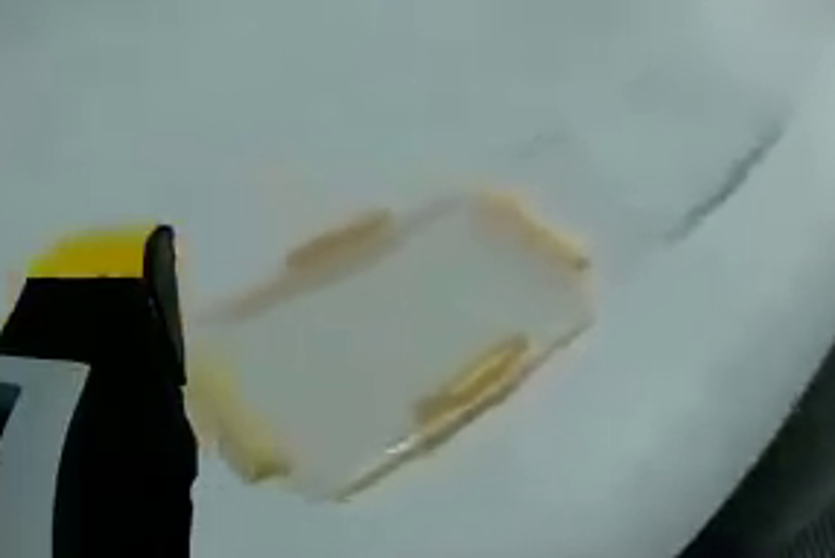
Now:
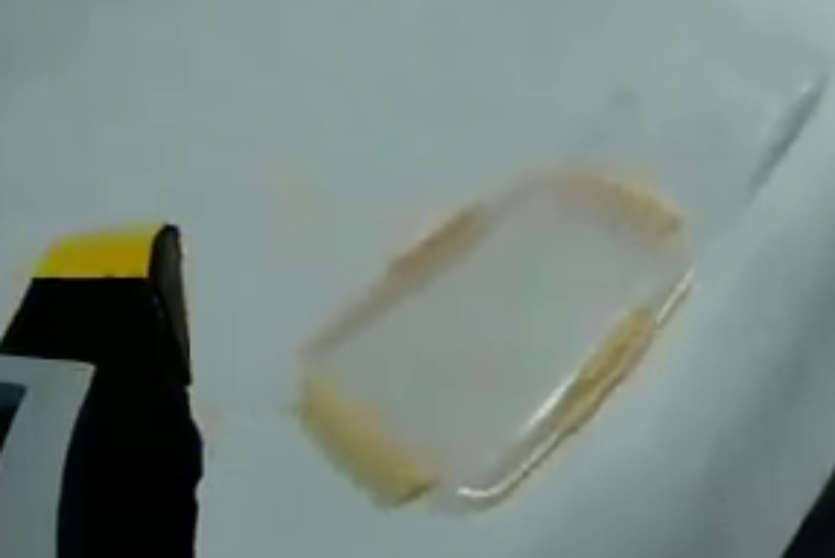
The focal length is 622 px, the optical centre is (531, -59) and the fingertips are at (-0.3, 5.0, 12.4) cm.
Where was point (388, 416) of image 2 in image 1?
[261, 397]
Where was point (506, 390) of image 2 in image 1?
[377, 394]
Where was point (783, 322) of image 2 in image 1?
[683, 367]
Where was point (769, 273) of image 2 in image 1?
[676, 318]
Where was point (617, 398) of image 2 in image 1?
[486, 419]
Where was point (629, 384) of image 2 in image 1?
[501, 407]
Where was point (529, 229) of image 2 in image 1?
[441, 246]
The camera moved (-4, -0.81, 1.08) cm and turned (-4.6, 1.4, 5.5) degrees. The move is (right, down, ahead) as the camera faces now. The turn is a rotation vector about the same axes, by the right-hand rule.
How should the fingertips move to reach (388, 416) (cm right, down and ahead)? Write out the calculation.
In image 1: (261, 397)
Lens distortion: too large to triangulate
Depth ≈ 19.6 cm
Right of the camera ≈ -5.9 cm
Down from the camera ≈ 19.6 cm
Offset = (right, down, depth) - fingertips = (-5.9, 19.6, 19.6) - (-0.3, 5.0, 12.4) = (-5.6, 14.6, 7.2) cm
Between the fingers? no
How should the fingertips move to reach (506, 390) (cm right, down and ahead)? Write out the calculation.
In image 1: (377, 394)
Lens distortion: too large to triangulate
Depth ≈ 21.4 cm
Right of the camera ≈ -1.1 cm
Down from the camera ≈ 19.1 cm
Offset = (right, down, depth) - fingertips = (-1.1, 19.1, 21.4) - (-0.3, 5.0, 12.4) = (-0.8, 14.1, 9.0) cm
Between the fingers? no
